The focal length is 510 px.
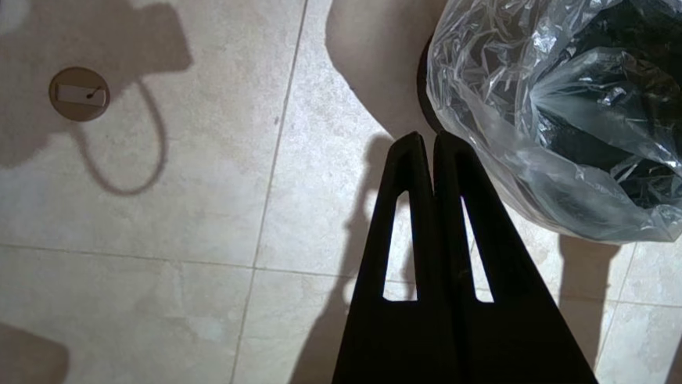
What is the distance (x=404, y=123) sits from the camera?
0.673m

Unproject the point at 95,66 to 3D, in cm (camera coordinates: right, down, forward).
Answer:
(-27.2, -13.8, 57.0)

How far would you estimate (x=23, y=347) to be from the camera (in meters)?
0.631

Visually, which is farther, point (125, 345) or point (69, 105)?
point (125, 345)

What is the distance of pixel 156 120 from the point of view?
1.964ft

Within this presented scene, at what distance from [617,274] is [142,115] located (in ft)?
2.497

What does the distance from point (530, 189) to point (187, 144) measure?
16.06 inches

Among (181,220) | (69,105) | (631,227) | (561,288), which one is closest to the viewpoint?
(631,227)

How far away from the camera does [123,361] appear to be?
664 millimetres

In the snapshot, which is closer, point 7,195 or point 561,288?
point 7,195

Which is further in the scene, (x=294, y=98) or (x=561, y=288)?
(x=561, y=288)

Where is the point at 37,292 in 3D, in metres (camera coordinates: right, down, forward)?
(-0.354, 0.117, 0.617)

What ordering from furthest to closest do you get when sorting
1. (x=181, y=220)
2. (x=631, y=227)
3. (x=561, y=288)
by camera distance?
(x=561, y=288), (x=181, y=220), (x=631, y=227)

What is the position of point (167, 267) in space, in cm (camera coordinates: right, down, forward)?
(-21.6, 9.3, 64.6)

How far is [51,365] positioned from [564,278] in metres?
0.728

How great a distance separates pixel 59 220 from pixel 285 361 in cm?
33.6

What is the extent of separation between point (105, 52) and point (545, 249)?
2.166 feet

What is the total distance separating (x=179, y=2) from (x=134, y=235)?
0.278 m

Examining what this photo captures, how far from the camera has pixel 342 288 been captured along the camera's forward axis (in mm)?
712

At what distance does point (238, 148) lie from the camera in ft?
2.062

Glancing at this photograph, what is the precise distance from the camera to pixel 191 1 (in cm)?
57.5

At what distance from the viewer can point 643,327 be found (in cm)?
86.4

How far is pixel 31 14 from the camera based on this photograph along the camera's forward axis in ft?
1.785
